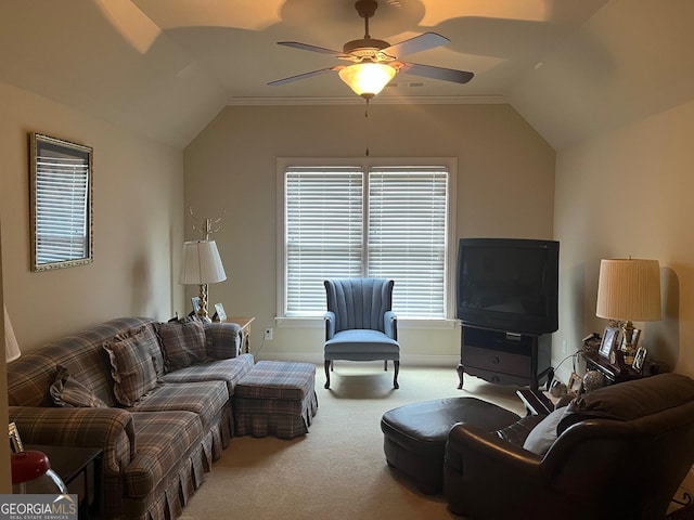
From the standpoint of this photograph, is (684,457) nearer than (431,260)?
Yes

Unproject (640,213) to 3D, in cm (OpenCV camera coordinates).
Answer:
(204, -32, 351)

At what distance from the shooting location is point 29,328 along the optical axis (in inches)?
115

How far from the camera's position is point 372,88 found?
2.83 meters

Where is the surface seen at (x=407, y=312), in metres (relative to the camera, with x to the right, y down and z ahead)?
(0.65, 0.57, 5.48)

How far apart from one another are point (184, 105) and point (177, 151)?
77 centimetres

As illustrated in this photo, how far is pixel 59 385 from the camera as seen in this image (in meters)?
2.56

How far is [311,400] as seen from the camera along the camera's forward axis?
3.95 m

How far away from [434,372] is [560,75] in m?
2.99

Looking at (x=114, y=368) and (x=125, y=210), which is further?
(x=125, y=210)

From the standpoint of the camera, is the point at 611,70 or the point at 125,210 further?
the point at 125,210

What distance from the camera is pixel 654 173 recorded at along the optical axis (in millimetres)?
3352

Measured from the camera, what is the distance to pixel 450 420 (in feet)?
9.85

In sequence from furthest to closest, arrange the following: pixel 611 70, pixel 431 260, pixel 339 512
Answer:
pixel 431 260, pixel 611 70, pixel 339 512

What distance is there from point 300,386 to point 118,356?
122cm

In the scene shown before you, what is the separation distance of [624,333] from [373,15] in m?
2.58

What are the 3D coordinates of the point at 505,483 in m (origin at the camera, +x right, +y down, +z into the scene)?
(0.69, 0.97, 2.20)

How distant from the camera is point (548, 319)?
4238mm

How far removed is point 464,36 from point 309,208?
247 cm

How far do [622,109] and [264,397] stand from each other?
3.26 meters

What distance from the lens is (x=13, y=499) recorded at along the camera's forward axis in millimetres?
1308

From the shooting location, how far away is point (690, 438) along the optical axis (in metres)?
1.93

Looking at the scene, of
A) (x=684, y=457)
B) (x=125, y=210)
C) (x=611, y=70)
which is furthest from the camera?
(x=125, y=210)
